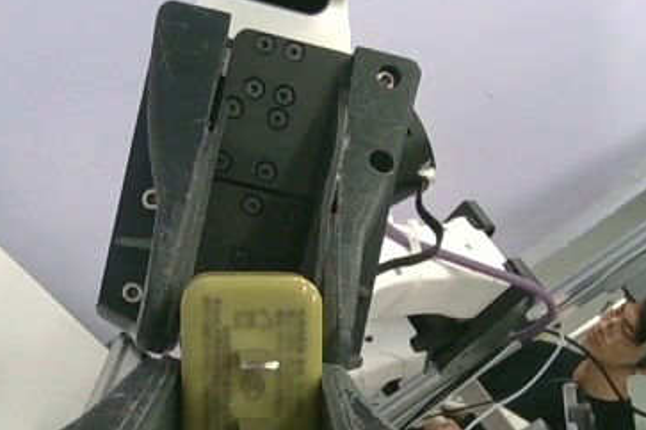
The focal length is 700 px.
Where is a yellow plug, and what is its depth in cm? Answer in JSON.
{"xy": [251, 324], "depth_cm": 12.5}
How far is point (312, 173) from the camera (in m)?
0.224
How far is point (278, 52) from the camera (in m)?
0.224
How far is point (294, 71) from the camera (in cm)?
22.4
